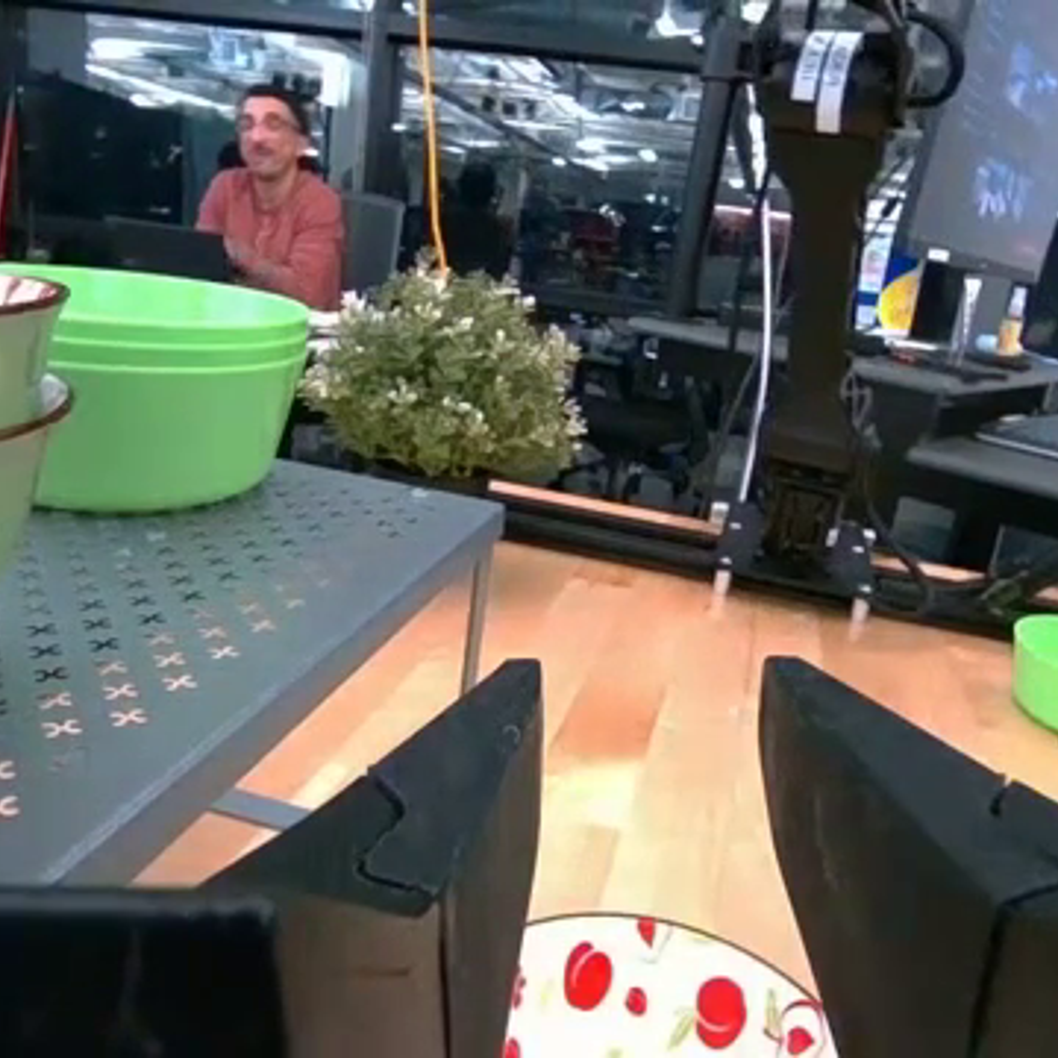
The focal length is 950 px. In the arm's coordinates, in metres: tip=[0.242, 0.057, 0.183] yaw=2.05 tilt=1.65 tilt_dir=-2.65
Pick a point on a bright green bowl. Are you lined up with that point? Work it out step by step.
Bright green bowl: at (166, 442)
Spot straight below the gripper: below the picture
Gap right in the picture ≈ -0.125 m
Gap up in the picture ≈ 0.181 m
Picture right, in the arm's axes = (cos(yaw), sin(yaw)) = (cos(2.05), sin(2.05)) = (-0.461, 0.887)
Picture up, in the arm's axes = (-sin(yaw), cos(yaw)) = (-0.887, -0.461)
Move = gap right · picture right + gap up · picture up = -0.125 · (-0.461, 0.887) + 0.181 · (-0.887, -0.461) = (-0.103, -0.194) m
Goal = tip + move = (0.242, 0.057) + (-0.103, -0.194) = (0.139, -0.137) m
Distance to move = √((-0.103)² + (-0.194)²) = 0.220 m
Lined up (within 0.02 m)? 0.220 ≥ 0.02, so no
